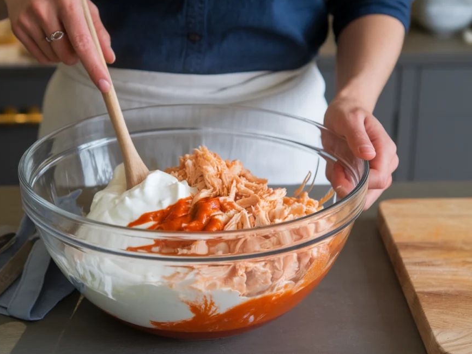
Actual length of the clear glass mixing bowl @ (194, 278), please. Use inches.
11.9 inches
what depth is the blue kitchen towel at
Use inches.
36.4 inches
